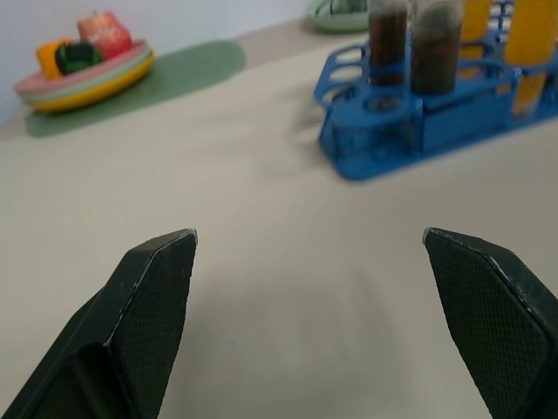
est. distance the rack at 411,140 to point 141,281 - 20.9 cm
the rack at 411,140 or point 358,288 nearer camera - point 358,288
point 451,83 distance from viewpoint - 21.5 cm
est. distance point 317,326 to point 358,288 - 2.8 cm
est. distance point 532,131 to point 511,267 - 22.0 cm
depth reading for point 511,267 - 7.1 cm
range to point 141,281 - 6.8 cm
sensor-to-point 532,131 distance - 23.8 cm
